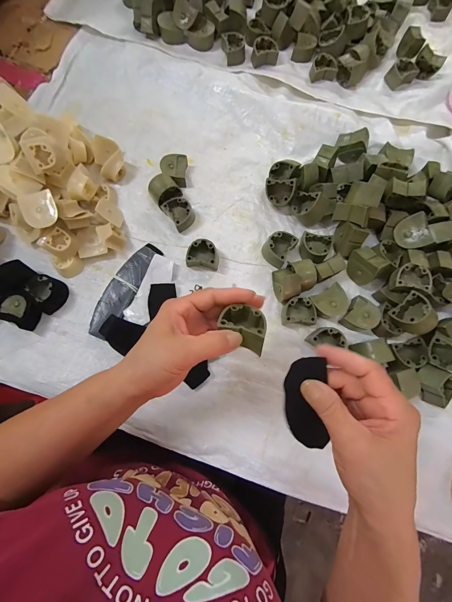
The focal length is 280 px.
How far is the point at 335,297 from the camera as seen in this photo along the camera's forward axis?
400 millimetres

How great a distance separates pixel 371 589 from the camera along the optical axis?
8.46 inches

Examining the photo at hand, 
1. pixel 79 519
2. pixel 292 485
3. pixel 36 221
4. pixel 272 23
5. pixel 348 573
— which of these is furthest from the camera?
pixel 272 23

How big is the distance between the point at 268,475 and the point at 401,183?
0.432m

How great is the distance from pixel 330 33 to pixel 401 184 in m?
0.366

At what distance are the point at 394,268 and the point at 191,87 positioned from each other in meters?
0.468

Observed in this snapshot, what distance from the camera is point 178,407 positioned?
1.241 ft

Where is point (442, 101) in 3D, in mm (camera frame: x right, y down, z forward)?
(413, -381, 530)

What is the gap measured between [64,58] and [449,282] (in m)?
0.770

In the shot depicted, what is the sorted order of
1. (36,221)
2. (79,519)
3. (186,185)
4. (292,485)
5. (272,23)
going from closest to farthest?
(79,519) → (292,485) → (36,221) → (186,185) → (272,23)

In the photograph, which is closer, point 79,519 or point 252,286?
point 79,519

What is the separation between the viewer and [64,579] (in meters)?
0.160

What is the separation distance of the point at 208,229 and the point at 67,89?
1.253 feet

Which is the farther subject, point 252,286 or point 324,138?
point 324,138

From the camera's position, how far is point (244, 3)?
0.555 m

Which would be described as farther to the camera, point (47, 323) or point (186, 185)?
point (186, 185)

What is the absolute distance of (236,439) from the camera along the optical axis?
1.184 ft

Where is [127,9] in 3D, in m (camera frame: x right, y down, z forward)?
(-0.198, -0.588, 0.560)

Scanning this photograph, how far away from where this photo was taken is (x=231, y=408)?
374 mm

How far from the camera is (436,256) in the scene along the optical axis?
1.331 ft

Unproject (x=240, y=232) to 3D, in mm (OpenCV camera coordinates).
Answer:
(24, -110, 449)

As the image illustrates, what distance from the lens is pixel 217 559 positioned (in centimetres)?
19.9

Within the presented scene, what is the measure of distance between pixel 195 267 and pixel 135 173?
0.199 m
